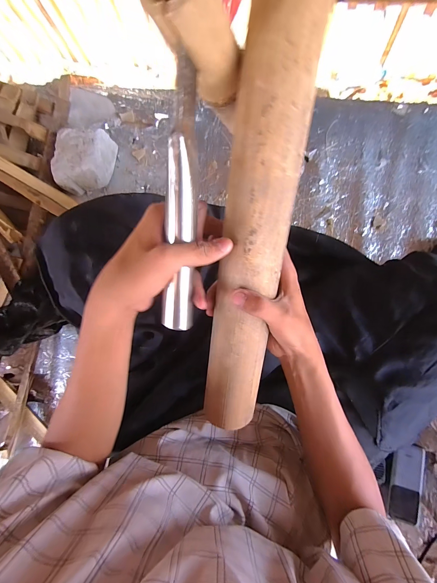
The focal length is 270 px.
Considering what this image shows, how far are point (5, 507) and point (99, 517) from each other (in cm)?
8.2

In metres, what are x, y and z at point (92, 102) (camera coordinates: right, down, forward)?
(-0.346, -0.519, 0.739)

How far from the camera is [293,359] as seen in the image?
32.5 cm

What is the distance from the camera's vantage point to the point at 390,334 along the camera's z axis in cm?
41.4

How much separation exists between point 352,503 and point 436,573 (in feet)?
1.117

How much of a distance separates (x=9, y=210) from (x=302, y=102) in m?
0.709

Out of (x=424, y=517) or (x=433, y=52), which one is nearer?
(x=424, y=517)

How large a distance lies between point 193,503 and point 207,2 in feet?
1.517

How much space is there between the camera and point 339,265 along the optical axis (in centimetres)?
50.4

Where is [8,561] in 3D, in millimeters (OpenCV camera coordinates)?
(-149, 192, 191)

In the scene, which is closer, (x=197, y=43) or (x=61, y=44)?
(x=197, y=43)

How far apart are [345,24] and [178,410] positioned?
56.30 inches

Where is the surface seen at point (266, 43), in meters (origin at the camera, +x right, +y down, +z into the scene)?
(0.037, -0.193, 0.209)

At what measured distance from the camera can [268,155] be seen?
0.761 feet

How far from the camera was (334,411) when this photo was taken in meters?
0.330

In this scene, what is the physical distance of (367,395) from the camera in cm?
41.0

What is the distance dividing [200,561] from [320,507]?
0.228 meters

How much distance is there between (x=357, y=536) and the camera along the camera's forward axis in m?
0.302

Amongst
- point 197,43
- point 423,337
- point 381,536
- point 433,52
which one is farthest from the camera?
point 433,52

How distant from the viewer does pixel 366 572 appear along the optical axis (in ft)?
0.876

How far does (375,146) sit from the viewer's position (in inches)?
25.04

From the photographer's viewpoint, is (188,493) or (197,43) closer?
(197,43)

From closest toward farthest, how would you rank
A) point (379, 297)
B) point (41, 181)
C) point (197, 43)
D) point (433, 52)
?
1. point (197, 43)
2. point (379, 297)
3. point (41, 181)
4. point (433, 52)
